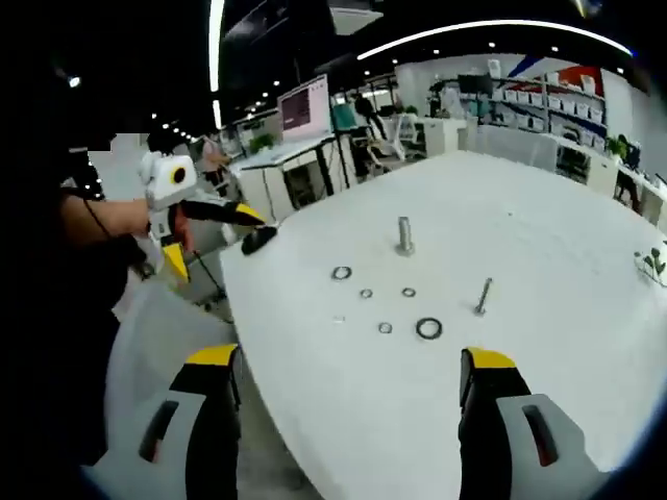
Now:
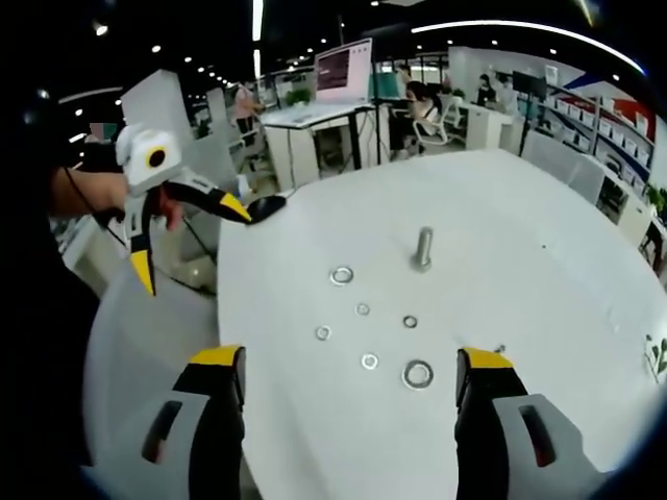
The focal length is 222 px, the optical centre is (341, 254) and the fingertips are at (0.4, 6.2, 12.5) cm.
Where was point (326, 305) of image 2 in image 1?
[333, 299]
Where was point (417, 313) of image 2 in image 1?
[413, 285]
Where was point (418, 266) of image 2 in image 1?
[404, 251]
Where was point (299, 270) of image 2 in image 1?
[301, 278]
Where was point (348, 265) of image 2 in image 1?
[345, 265]
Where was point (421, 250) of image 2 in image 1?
[403, 238]
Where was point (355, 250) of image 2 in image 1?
[348, 252]
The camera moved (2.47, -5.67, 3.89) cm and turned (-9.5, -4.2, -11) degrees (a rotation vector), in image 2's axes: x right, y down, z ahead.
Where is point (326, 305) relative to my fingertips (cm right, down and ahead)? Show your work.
Match in image 1: (333, 299)
Lens distortion: small
With the camera's turn undone = (333, 299) rotated by (9.5, 4.2, 11) degrees = (344, 261)
Shift in y = 261 - 305 = -44 px
Pixels from centre = 261 - 254 = 7 px
Depth = (focal length · move down - pixels from centre · move ahead) / shift = (222 · (-5.67) - 7 · 3.89) / (-44) = (-1258.74 - 27.23) / (-44) = -1285.97 / (-44) = 29.2 cm
Right of the camera ≈ -1.9 cm
Down from the camera ≈ 6.9 cm
Offset = (right, down, depth) - fingertips = (-1.9, 6.9, 29.2) - (0.4, 6.2, 12.5) = (-2.3, 0.7, 16.7) cm
Would closing now pinch that exact spot? no
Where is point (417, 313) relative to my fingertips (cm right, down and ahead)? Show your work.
Match in image 1: (413, 285)
Lens distortion: small
With the camera's turn undone = (413, 285) rotated by (9.5, 4.2, 11) degrees = (426, 263)
Shift in y = 263 - 313 = -50 px
Pixels from centre = 263 - 254 = 9 px
Depth = (focal length · move down - pixels from centre · move ahead) / shift = (222 · (-5.67) - 9 · 3.89) / (-50) = (-1258.74 - 35.01) / (-50) = -1293.75 / (-50) = 25.9 cm
Right of the camera ≈ 9.5 cm
Down from the camera ≈ 7.3 cm
Offset = (right, down, depth) - fingertips = (9.5, 7.3, 25.9) - (0.4, 6.2, 12.5) = (9.1, 1.1, 13.4) cm
Would closing now pinch that exact spot? no
